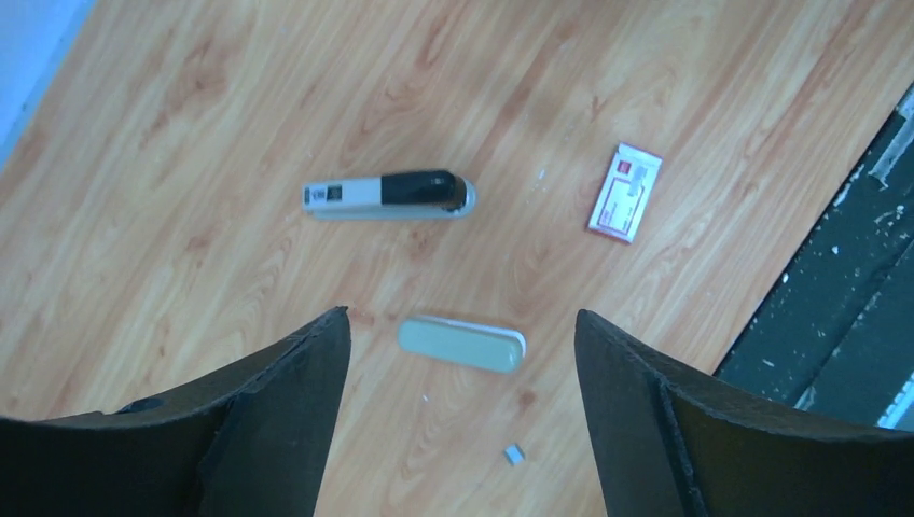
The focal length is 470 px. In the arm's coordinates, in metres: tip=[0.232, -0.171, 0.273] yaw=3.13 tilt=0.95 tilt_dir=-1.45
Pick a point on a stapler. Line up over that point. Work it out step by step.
Stapler: pixel (417, 194)
Going straight down, the gripper lands at: (514, 296)
Gap right in the picture ~ -0.073 m
Gap up in the picture ~ 0.080 m
Picture right, in the arm's axes = (cos(yaw), sin(yaw)) = (cos(3.13), sin(3.13)) = (-1.000, 0.012)
Picture up, in the arm's axes = (-sin(yaw), cos(yaw)) = (-0.012, -1.000)
Move = gap right * picture right + gap up * picture up = -0.073 * (-1.000, 0.012) + 0.080 * (-0.012, -1.000) = (0.072, -0.081) m
New position = tip + move = (0.232, -0.171) + (0.072, -0.081) = (0.304, -0.252) m
Length of the move = sqrt(0.072**2 + (-0.081)**2) = 0.108 m
Lined up before moving (within 0.02 m)? 0.108 >= 0.02, so no
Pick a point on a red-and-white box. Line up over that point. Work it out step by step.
Red-and-white box: pixel (633, 172)
Going straight down, the gripper lands at: (514, 296)
Gap right in the picture ~ 0.098 m
Gap up in the picture ~ 0.105 m
Picture right, in the arm's axes = (cos(yaw), sin(yaw)) = (cos(3.13), sin(3.13)) = (-1.000, 0.012)
Picture up, in the arm's axes = (-sin(yaw), cos(yaw)) = (-0.012, -1.000)
Move = gap right * picture right + gap up * picture up = 0.098 * (-1.000, 0.012) + 0.105 * (-0.012, -1.000) = (-0.099, -0.104) m
New position = tip + move = (0.232, -0.171) + (-0.099, -0.104) = (0.133, -0.275) m
Length of the move = sqrt((-0.099)**2 + (-0.104)**2) = 0.144 m
Lined up before moving (within 0.02 m)? 0.144 >= 0.02, so no
